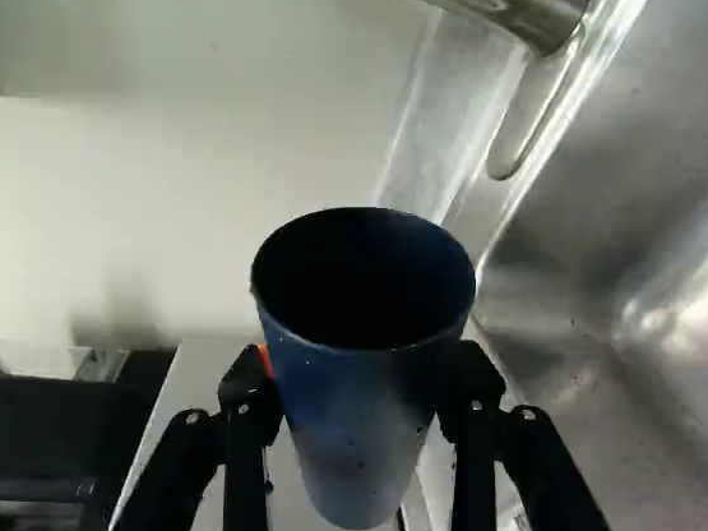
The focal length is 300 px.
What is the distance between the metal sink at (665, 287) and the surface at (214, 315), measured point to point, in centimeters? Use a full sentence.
From the metal sink at (665, 287) to the surface at (214, 315) it is 61.2 cm.

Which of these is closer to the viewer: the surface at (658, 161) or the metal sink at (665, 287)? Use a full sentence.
Of the surface at (658, 161) and the metal sink at (665, 287), nearest the camera position is the surface at (658, 161).

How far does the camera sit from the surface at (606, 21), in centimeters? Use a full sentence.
In this image, the depth of the surface at (606, 21) is roughly 21.6 cm.

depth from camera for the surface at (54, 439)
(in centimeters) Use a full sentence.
The surface at (54, 439) lies at roughly 33.5 cm from the camera.

